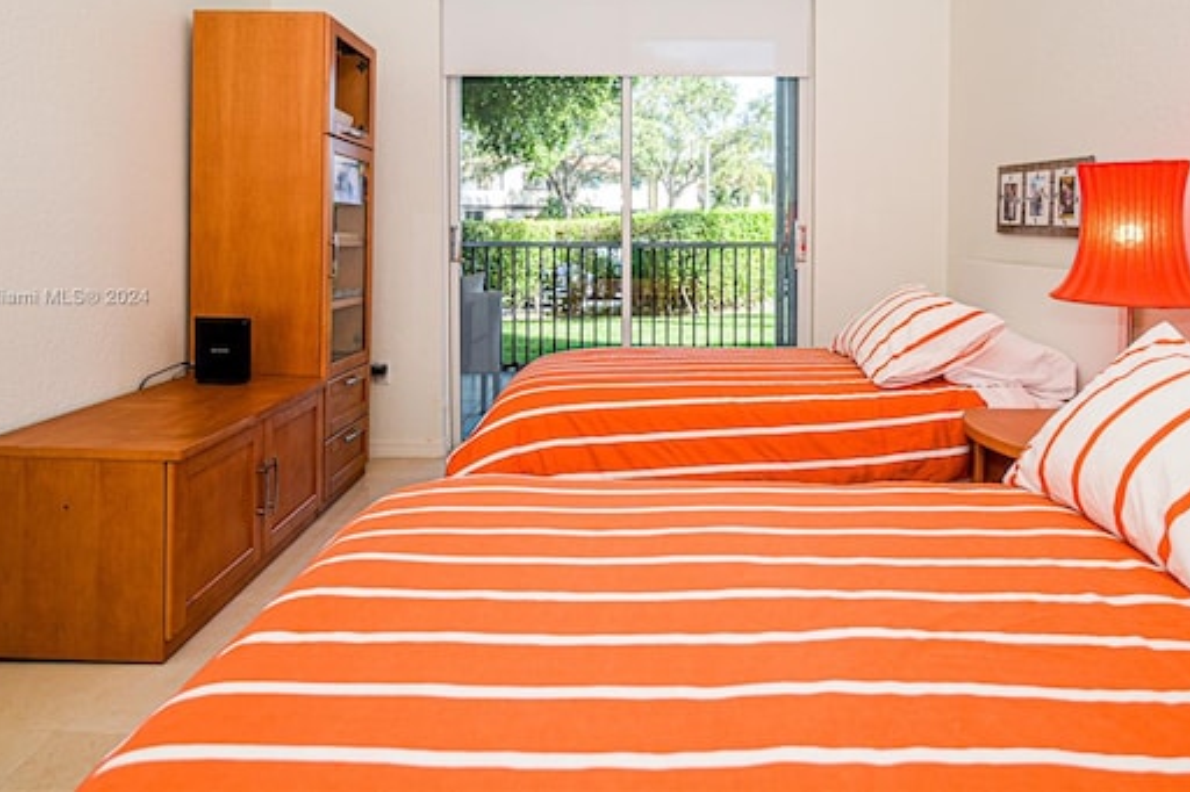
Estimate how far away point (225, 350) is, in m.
3.324
